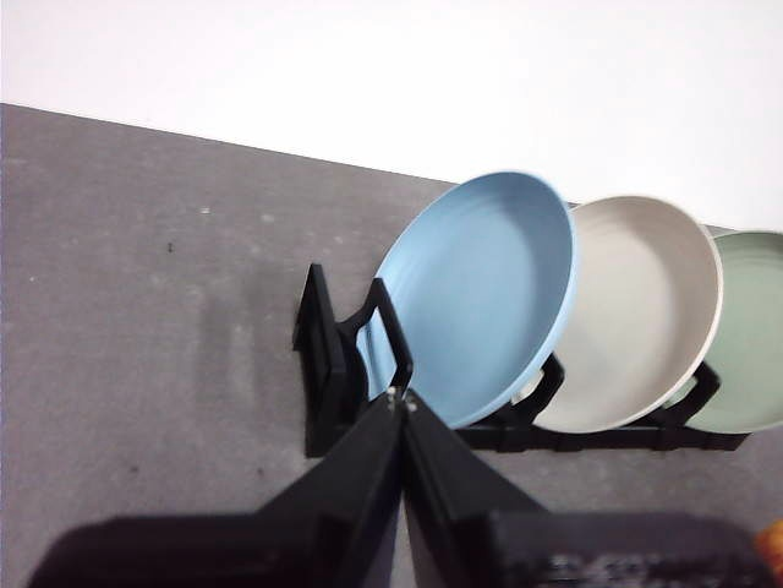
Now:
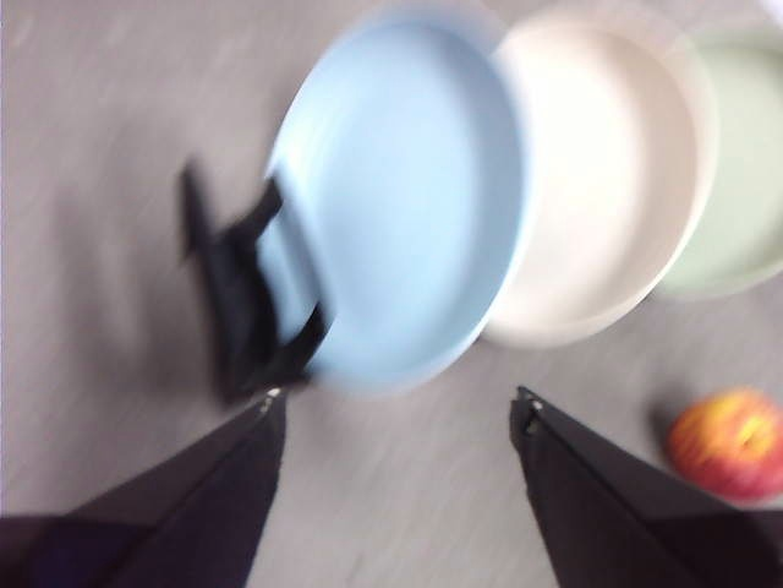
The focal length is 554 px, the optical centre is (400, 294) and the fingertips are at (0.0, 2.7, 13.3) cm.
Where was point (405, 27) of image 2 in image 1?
[487, 185]
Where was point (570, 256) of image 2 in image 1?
[611, 372]
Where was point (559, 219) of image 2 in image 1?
[602, 341]
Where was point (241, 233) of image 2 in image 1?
[345, 326]
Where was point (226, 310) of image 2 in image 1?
[334, 363]
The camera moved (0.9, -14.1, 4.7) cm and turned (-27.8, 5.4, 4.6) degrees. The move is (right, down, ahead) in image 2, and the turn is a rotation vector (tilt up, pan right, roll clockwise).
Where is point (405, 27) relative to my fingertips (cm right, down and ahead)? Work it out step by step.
Match in image 1: (487, 185)
Lens distortion: small
Without the rotation = (487, 185) rotated by (27.8, -5.4, -4.6) degrees = (425, -157)
Shift in y = -157 − 27 = -184 px
Pixels from centre = -157 − 294 = -451 px
Depth = (focal length × move down − pixels from centre × move ahead) ÷ shift = (554 × (-14.1) − (-451) × 4.7) ÷ (-184) = (-7811.4 − (-2119.7)) ÷ (-184) = -5691.7 ÷ (-184) = 30.9 cm
Right of the camera = (x − centre x) × depth ÷ focal length = (405 − 400) × 30.9 ÷ 554 = 0.3 cm
Down from the camera = (y − centre y) × depth ÷ focal length = (27 − 294) × 30.9 ÷ 554 = -14.9 cm
From the fingertips = (right, down, depth) − fingertips = (0.3, -14.9, 30.9) − (0.0, 2.7, 13.3) = (0.3, -17.6, 17.6) cm
Between the fingers? no
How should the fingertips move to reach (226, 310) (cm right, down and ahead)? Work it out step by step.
Match in image 1: (334, 363)
Lens distortion: small
Without the rotation = (334, 363) rotated by (27.8, -5.4, -4.6) degrees = (268, 92)
Shift in y = 92 − 310 = -218 px
Pixels from centre = 92 − 294 = -202 px
Depth = (focal length × move down − pixels from centre × move ahead) ÷ shift = (554 × (-14.1) − (-202) × 4.7) ÷ (-218) = (-7811.4 − (-949.4)) ÷ (-218) = -6862 ÷ (-218) = 31.5 cm
Right of the camera = (x − centre x) × depth ÷ focal length = (226 − 400) × 31.5 ÷ 554 = -9.9 cm
Down from the camera = (y − centre y) × depth ÷ focal length = (310 − 294) × 31.5 ÷ 554 = 0.9 cm
From the fingertips = (right, down, depth) − fingertips = (-9.9, 0.9, 31.5) − (0.0, 2.7, 13.3) = (-9.9, -1.8, 18.2) cm
Between the fingers? no
